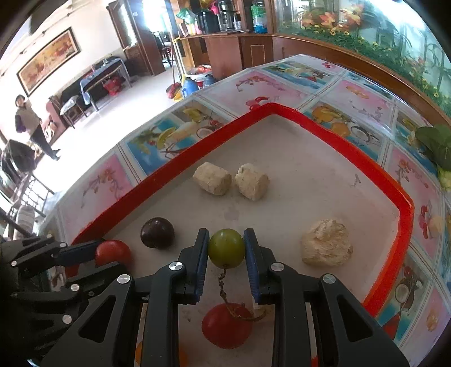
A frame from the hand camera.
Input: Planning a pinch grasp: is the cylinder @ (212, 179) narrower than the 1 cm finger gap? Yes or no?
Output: no
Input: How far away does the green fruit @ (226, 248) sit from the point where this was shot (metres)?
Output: 0.103
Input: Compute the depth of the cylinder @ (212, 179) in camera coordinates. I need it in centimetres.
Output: 14.1
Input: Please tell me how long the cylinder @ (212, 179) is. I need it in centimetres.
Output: 3.3
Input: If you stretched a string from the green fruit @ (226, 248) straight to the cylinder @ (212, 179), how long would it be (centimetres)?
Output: 5.9
